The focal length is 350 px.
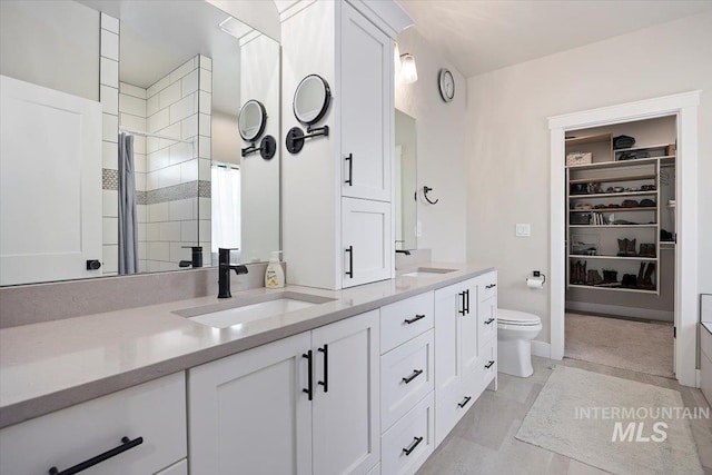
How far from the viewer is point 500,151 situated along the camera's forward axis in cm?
340

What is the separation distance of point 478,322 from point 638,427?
1038 millimetres

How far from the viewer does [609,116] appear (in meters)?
2.84

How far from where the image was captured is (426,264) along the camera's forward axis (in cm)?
263

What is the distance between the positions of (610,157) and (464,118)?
94.5 inches

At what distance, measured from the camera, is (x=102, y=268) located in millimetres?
1121

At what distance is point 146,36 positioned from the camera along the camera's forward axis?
4.13ft

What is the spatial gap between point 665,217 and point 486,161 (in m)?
2.55

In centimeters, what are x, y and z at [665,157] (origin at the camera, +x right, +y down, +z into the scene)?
(354, -92, 397)

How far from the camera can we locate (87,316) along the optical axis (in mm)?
1041

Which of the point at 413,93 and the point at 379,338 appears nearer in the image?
the point at 379,338

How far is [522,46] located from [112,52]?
3.02 meters

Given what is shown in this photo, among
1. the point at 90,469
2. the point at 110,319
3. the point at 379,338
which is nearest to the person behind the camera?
the point at 90,469

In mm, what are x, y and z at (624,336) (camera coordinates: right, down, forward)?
(2839, 1046, 3670)

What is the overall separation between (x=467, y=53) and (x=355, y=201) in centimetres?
226

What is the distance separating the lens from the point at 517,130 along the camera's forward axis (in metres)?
3.30

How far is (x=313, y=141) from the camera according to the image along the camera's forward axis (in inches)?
62.1

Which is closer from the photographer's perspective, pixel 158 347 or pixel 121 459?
pixel 121 459

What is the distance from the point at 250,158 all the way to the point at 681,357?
129 inches

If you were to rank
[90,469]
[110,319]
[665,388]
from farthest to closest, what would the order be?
1. [665,388]
2. [110,319]
3. [90,469]

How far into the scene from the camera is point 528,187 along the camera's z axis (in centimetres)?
325

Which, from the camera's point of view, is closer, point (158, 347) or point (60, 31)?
point (158, 347)

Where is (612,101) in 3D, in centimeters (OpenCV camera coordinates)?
(211, -112, 286)
